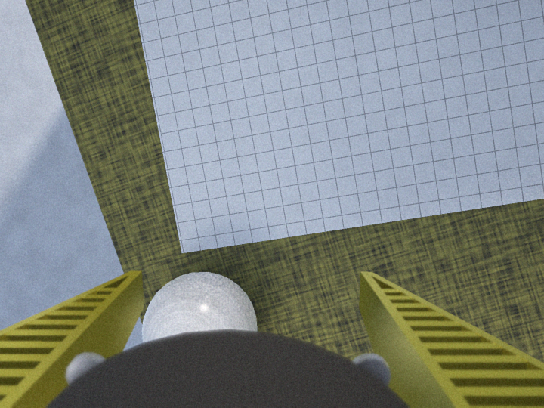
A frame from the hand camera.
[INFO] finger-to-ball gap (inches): 3
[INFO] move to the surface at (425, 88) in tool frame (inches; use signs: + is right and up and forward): [+3, +2, +5]
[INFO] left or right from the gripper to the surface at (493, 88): right
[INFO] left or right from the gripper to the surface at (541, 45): right
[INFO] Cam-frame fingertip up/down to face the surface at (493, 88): up
